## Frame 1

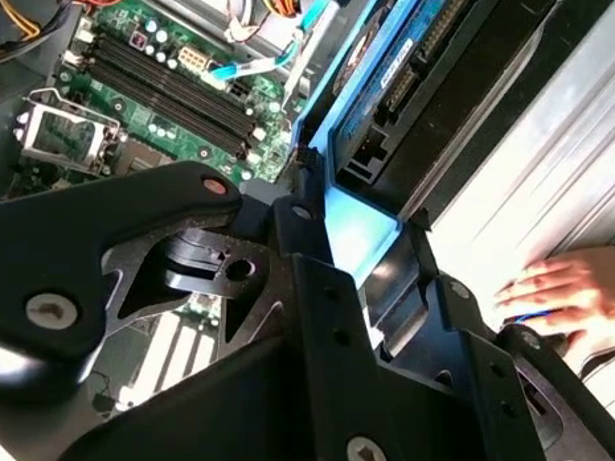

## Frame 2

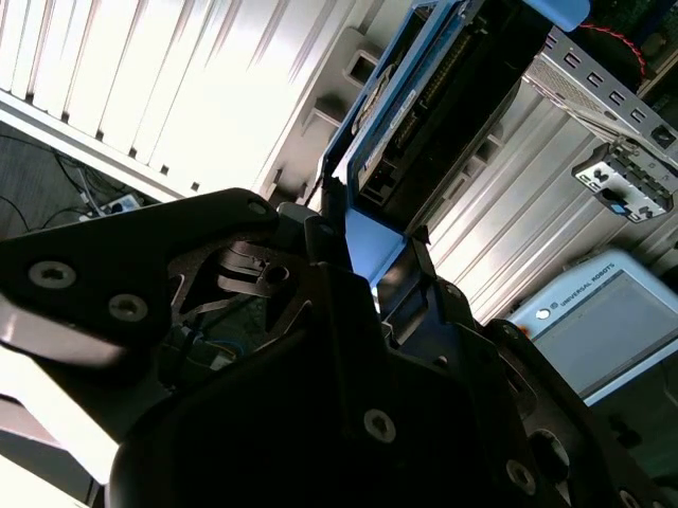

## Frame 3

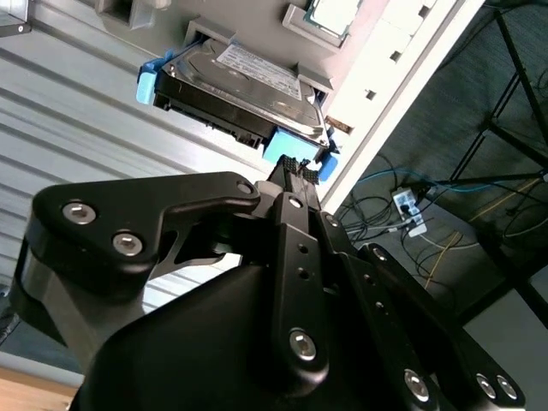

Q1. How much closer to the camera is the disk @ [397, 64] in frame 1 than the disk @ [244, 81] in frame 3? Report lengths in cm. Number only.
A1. 6.9

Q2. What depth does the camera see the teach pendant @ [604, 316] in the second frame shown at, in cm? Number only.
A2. 55.6

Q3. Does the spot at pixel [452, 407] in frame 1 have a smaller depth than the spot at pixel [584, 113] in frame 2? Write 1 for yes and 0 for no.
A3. 1

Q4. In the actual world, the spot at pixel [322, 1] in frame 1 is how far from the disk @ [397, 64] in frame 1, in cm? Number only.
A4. 20.5

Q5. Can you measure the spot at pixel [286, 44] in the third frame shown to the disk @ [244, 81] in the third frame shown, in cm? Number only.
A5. 11.6

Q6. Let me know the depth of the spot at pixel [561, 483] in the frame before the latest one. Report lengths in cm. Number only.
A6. 9.3

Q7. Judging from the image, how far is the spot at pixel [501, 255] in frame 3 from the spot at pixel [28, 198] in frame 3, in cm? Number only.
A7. 140.1

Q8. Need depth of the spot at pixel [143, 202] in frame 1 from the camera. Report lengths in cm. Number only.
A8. 9.3

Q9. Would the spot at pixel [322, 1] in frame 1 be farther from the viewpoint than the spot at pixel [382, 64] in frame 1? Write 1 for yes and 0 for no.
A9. 1

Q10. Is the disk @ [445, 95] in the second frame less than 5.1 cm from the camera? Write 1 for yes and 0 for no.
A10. 0

